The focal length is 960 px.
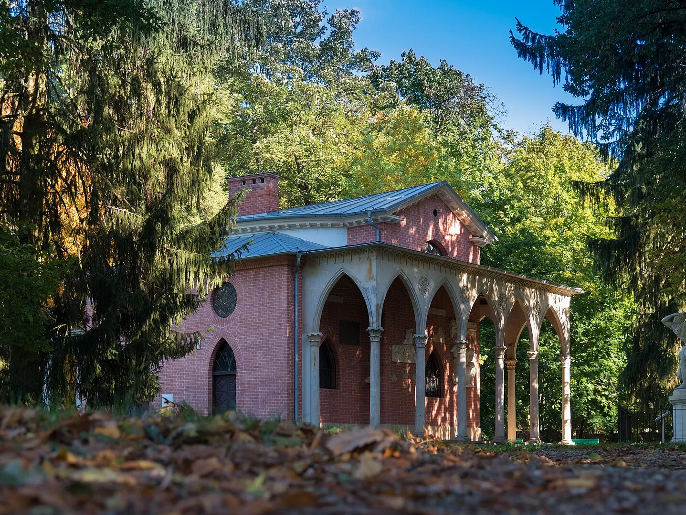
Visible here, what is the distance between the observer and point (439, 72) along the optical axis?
6002cm

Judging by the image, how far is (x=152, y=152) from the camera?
20097 mm

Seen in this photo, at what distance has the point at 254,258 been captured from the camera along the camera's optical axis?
26776 millimetres

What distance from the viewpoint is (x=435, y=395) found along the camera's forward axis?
105 feet

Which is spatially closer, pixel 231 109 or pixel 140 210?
pixel 140 210

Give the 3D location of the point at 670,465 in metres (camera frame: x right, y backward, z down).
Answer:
(3.27, -9.71, 2.07)

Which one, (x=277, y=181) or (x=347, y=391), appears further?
(x=277, y=181)

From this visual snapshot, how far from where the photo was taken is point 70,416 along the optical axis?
20.5ft

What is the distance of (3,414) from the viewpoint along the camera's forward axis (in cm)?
599

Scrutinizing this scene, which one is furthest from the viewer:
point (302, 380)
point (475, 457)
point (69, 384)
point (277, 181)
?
point (277, 181)

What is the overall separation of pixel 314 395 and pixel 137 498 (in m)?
22.2

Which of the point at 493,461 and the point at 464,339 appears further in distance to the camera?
the point at 464,339

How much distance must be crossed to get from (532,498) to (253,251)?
2342cm

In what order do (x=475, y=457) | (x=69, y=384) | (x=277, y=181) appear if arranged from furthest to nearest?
(x=277, y=181)
(x=69, y=384)
(x=475, y=457)

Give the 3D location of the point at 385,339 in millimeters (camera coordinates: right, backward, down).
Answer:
(1289, -29672, 2529)

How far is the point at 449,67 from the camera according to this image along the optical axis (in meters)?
60.5

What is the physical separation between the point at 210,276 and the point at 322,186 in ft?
97.0

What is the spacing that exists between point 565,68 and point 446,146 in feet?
81.7

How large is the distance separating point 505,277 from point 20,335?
18959 mm

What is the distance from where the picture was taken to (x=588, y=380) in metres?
39.9

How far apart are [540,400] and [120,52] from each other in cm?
2675

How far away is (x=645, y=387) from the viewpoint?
29311mm

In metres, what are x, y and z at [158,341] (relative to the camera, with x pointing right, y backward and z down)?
(-3.82, -19.89, 1.74)
